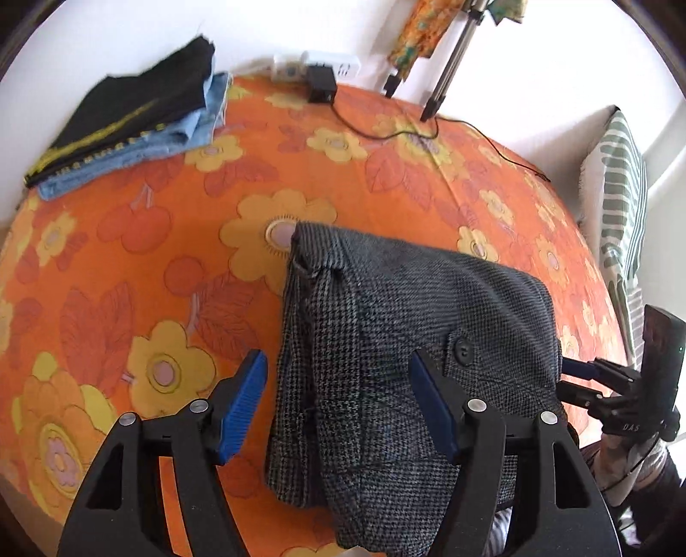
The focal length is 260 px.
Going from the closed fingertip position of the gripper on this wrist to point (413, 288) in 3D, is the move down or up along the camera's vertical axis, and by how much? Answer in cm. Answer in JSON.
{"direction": "up", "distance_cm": 3.3}

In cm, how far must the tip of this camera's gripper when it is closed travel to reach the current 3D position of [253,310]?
7.6

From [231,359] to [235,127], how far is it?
0.274m

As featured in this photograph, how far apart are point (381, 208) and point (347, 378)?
0.191 meters

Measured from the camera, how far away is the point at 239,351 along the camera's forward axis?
0.528ft

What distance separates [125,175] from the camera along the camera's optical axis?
19.8 centimetres

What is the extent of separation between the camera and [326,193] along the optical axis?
0.246 m

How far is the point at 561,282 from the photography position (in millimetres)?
319

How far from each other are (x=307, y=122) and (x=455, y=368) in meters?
0.329

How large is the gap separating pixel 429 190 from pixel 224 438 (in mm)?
322

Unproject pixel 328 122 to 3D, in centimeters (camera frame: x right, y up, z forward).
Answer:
(-1.4, 22.4, 31.4)

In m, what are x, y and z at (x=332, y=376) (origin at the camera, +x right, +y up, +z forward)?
(-0.003, -0.042, 0.116)

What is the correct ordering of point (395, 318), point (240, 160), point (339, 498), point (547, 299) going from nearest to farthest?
point (339, 498) → point (395, 318) → point (547, 299) → point (240, 160)

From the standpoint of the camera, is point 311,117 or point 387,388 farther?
point 311,117

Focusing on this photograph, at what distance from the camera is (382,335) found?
0.420ft

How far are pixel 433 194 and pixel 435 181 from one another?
1.32 inches

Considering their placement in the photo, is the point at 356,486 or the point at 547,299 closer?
the point at 356,486

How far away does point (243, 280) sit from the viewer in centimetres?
18.4

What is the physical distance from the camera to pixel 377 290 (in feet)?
0.456

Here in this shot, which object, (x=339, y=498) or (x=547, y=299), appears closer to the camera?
(x=339, y=498)

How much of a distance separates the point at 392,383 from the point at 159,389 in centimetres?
14.4

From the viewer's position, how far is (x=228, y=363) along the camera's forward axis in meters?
0.155

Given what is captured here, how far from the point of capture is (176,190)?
206mm

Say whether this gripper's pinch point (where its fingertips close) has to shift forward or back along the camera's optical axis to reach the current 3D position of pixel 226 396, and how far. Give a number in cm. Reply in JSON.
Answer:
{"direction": "back", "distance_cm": 5.0}

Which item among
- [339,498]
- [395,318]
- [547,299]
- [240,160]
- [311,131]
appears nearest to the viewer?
[339,498]

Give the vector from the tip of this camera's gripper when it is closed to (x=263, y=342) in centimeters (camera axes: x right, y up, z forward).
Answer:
(-4.9, -0.4, 3.7)

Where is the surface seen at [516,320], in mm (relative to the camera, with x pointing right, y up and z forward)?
(132, -26, 162)
